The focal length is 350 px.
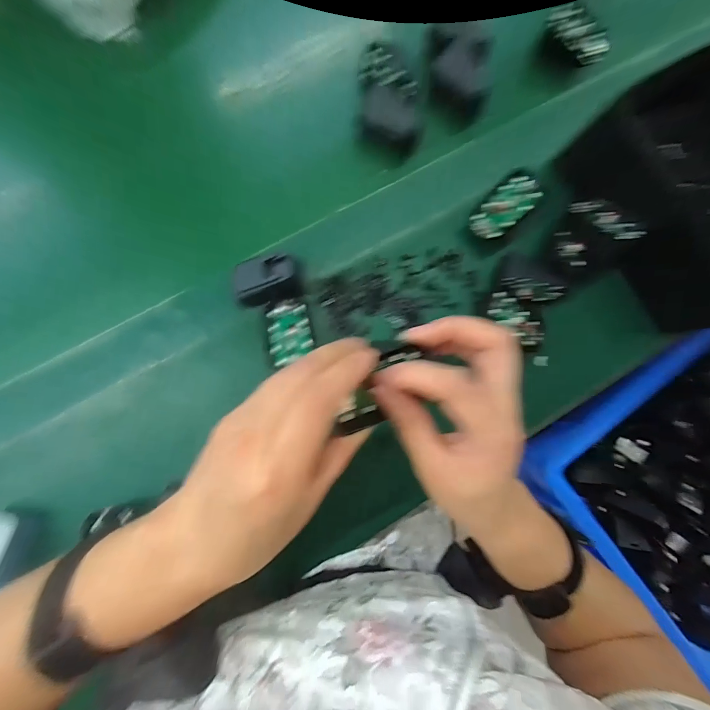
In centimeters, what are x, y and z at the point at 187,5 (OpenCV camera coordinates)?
(-22.6, -47.3, 46.7)

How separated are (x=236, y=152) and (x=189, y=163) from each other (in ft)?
0.271

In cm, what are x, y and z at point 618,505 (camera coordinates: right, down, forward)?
(33.7, 19.3, 44.2)

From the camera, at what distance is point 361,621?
0.631 feet

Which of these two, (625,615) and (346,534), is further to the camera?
(346,534)

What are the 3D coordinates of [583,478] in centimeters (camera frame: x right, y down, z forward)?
(30.4, 16.5, 46.0)

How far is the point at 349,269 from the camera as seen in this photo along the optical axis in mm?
355

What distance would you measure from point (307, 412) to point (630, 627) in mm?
299

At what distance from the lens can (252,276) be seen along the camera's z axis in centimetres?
31.7

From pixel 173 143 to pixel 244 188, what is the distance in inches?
5.39

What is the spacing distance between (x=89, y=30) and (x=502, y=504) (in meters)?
0.556

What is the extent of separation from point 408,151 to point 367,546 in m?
0.404

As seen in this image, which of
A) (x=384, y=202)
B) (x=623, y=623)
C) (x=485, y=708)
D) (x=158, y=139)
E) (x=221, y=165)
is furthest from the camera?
(x=221, y=165)

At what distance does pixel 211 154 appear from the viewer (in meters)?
0.596

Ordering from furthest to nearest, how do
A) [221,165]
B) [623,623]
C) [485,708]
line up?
[221,165] → [623,623] → [485,708]

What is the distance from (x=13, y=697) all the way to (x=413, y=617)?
0.705 ft

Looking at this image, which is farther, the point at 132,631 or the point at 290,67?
the point at 290,67

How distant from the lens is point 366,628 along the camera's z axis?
18.7cm

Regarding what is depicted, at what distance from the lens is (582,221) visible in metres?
0.343

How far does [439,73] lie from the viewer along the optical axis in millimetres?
367

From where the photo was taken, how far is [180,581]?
161mm

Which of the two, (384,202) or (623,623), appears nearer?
(623,623)

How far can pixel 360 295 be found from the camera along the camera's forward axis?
1.160 feet
